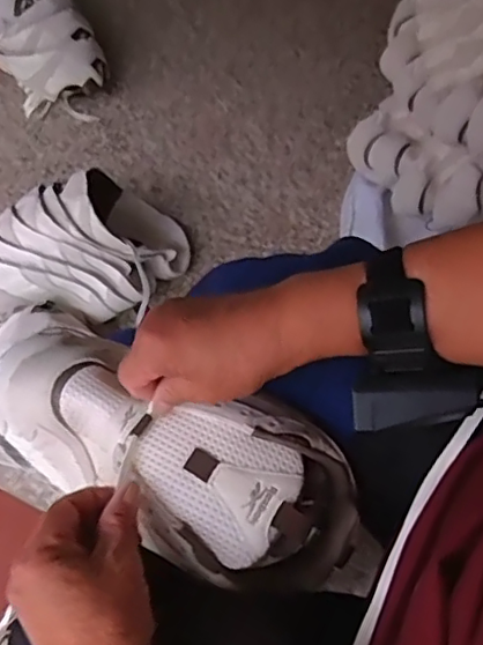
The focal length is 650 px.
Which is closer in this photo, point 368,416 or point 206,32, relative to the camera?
point 368,416

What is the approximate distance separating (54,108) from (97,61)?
0.373ft

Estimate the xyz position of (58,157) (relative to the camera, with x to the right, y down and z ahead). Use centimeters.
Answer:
(-30.7, -27.7, 110.2)

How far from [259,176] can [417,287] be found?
0.727 meters

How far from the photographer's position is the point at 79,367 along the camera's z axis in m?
0.447

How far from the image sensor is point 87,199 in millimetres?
860

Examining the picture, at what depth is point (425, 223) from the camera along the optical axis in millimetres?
905

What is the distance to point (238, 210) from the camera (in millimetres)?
1012

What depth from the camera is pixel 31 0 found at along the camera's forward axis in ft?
3.572

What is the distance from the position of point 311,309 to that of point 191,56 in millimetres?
936

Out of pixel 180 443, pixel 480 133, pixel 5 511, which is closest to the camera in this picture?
pixel 180 443

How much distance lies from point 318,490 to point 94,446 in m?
0.152

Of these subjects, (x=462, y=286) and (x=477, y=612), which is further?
(x=462, y=286)

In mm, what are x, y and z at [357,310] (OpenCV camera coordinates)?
(64, -7, 358)

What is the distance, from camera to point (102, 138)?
3.619ft

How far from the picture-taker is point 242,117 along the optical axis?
1098 millimetres

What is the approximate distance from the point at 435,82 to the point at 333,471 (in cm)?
56.6

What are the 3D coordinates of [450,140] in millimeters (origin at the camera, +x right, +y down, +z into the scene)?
(260, -227, 800)

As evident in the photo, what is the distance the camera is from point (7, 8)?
108.3 centimetres

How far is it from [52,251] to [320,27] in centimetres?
61.8

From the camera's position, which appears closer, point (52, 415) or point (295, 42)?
point (52, 415)

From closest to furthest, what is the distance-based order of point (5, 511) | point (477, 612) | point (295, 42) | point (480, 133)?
point (477, 612) → point (480, 133) → point (5, 511) → point (295, 42)

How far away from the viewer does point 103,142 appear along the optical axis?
1101mm
